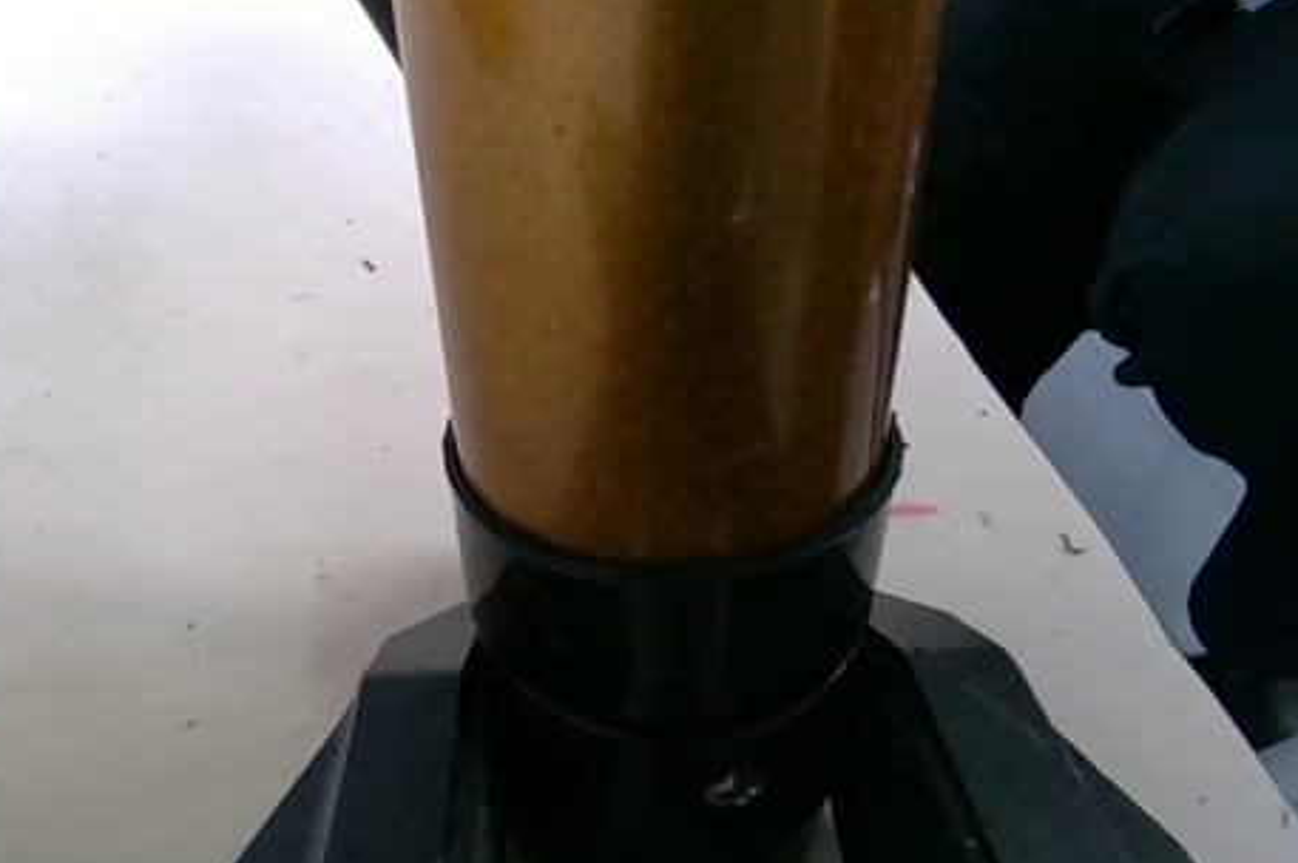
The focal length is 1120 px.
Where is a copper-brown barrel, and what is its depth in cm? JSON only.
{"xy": [668, 29], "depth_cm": 5.1}
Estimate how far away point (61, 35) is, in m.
0.212
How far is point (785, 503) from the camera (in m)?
0.064
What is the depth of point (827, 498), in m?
0.065
